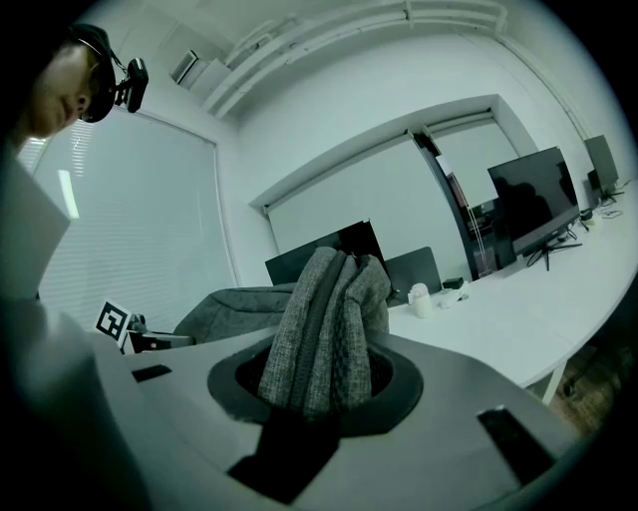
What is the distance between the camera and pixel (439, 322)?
Around 420 mm.
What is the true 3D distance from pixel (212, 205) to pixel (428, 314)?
1356 mm or so.
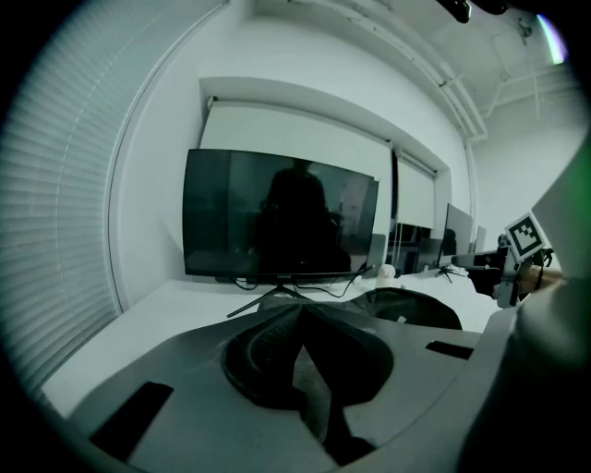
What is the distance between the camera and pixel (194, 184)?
Around 317 mm.
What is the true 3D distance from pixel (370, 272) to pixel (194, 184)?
814 mm or so.
